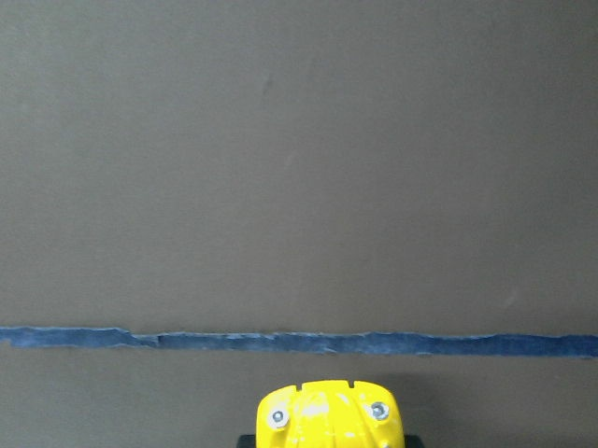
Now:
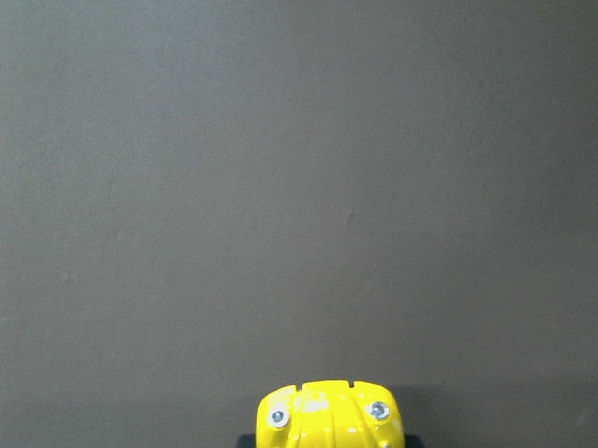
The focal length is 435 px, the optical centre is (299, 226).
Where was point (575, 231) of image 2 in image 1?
[519, 103]
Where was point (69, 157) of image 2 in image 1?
out of view
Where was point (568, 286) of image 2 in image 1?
[505, 163]
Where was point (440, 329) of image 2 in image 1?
[363, 206]
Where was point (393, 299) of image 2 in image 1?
[315, 175]
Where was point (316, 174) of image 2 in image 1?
[233, 37]
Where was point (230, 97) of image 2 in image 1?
out of view
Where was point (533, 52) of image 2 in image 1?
out of view
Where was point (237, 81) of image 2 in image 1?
out of view
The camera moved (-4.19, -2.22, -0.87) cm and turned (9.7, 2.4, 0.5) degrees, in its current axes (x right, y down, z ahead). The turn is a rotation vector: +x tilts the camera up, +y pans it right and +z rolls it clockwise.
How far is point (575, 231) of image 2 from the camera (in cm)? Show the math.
Match in image 1: (519, 103)
Lens distortion: small
With the camera's turn undone = (519, 103) rotated by (-9.7, -2.4, -0.5) degrees = (489, 179)
Disparity in x = 489 - 575 = -86 px
Pixels from centre = 489 - 299 = 190 px
Depth = (focal length * move right - pixels from centre * move ahead) / disparity = (435 * (-4.19) - 190 * (-0.87)) / (-86) = (-1822.65 - (-165.3)) / (-86) = -1657.35 / (-86) = 19.3 cm
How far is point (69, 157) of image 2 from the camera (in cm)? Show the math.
Match in image 1: out of view, so can't triangulate
Depth: about 19.1 cm
